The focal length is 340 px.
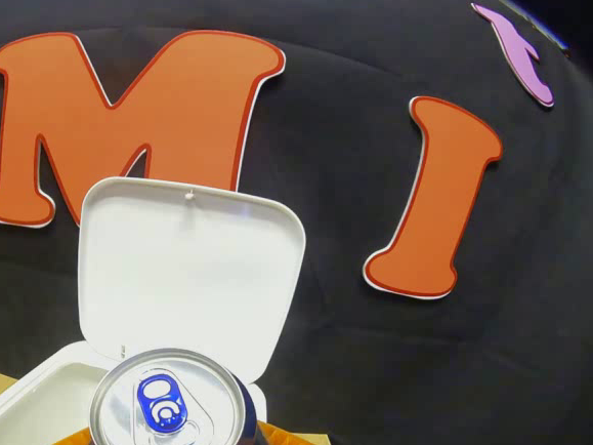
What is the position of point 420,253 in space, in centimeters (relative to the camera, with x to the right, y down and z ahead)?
(17.3, 3.8, 42.8)

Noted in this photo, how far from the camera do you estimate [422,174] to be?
39.7cm

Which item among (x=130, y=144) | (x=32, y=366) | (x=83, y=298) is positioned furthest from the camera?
(x=32, y=366)

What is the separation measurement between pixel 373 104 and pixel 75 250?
1.402ft

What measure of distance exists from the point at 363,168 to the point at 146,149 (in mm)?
246

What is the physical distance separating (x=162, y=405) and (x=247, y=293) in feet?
0.578

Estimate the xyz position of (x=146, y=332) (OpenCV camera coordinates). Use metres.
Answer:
(-0.134, 0.114, 0.261)

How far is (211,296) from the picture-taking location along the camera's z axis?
0.265 meters

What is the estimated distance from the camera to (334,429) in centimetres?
52.5

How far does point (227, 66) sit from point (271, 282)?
10.29 inches

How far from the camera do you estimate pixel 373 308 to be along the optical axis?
0.444 meters

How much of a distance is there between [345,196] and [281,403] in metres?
0.395

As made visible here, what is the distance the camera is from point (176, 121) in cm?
32.6

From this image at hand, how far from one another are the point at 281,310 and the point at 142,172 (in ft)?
0.736

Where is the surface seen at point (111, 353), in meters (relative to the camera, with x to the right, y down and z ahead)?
(-0.176, 0.144, 0.257)

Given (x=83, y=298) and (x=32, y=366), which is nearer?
(x=83, y=298)

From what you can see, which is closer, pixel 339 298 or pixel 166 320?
pixel 166 320

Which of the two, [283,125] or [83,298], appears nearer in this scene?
[83,298]

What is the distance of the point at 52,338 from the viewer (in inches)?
14.88

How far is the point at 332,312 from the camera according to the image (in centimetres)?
43.8

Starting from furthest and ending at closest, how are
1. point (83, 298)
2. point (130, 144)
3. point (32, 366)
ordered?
1. point (32, 366)
2. point (130, 144)
3. point (83, 298)

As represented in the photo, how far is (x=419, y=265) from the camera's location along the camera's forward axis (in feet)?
1.419

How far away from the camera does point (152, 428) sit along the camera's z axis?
0.277ft
